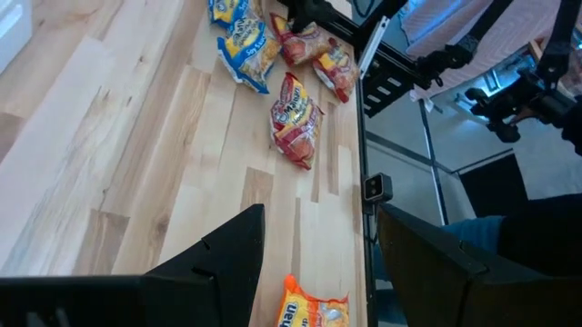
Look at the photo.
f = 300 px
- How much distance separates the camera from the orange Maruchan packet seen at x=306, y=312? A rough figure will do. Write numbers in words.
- Three hundred seventy-five millimetres.
